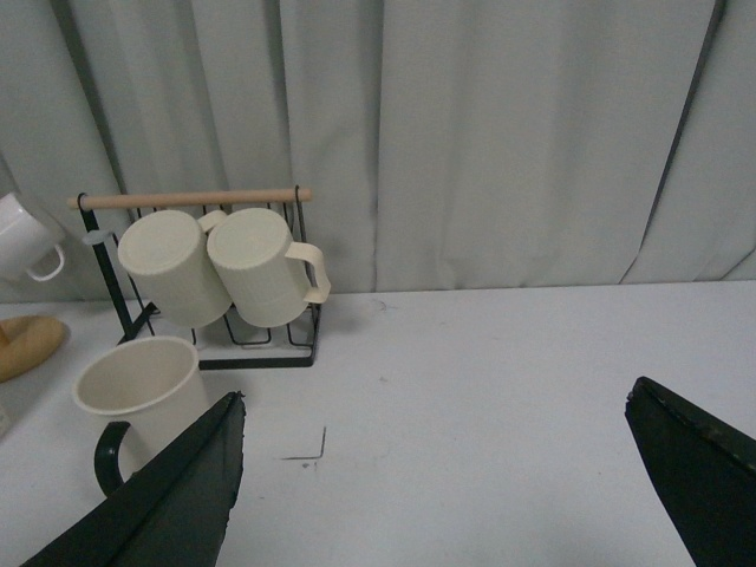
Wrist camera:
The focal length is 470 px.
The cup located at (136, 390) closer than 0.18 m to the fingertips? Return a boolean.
False
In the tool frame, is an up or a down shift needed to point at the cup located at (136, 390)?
Down
